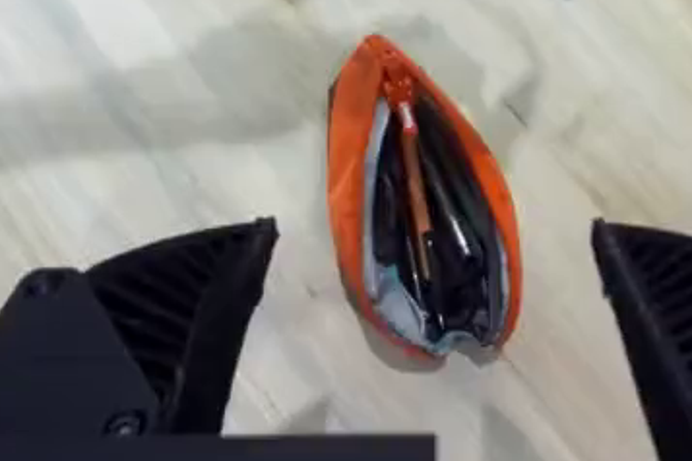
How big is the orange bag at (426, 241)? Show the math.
Physical span ≈ 19.9 cm
Edge pixels: (396, 47), (444, 354)
Apparent span = √((444 - 396)² + (354 - 47)²) = 311 px
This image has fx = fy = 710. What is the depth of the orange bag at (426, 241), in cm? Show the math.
Depth = focal length × physical span / apparent span = 710 × 19.9 / 311 = 45.4 cm
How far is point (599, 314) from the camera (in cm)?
51.6
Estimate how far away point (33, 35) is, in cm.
52.4
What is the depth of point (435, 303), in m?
0.462
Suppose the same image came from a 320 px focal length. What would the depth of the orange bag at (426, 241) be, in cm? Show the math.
Depth = focal length × physical span / apparent span = 320 × 19.9 / 311 = 20.5 cm
